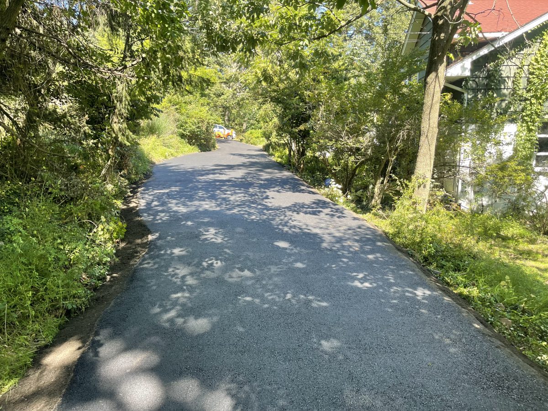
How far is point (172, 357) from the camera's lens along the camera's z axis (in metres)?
3.44

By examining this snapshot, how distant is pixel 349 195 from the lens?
12.4m

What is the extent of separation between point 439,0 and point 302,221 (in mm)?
5661

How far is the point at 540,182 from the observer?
387 inches

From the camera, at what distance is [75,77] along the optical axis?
22.8ft

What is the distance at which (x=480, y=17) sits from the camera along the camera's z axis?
12.7 metres

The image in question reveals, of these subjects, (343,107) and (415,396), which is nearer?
(415,396)

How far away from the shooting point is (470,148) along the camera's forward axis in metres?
9.38

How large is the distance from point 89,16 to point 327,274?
6707 mm

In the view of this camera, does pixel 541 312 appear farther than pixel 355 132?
No

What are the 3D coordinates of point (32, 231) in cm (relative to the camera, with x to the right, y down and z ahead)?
(-341, 36, 496)

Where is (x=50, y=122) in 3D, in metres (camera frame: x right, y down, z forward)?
(-4.32, -1.61, 6.78)

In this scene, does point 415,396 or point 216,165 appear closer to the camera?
point 415,396

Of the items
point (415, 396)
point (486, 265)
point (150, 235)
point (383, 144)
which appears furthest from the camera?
point (383, 144)

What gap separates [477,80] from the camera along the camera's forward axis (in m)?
11.3

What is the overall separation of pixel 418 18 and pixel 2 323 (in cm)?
1651

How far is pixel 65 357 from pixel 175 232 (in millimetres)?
4191

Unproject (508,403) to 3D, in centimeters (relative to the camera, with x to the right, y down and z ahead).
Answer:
(196, 165, 294)

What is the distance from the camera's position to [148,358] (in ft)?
11.2

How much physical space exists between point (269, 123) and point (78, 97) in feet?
53.1

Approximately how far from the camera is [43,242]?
4820 mm

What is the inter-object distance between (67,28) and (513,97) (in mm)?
11929

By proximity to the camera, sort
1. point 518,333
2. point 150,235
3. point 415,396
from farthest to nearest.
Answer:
point 150,235, point 518,333, point 415,396
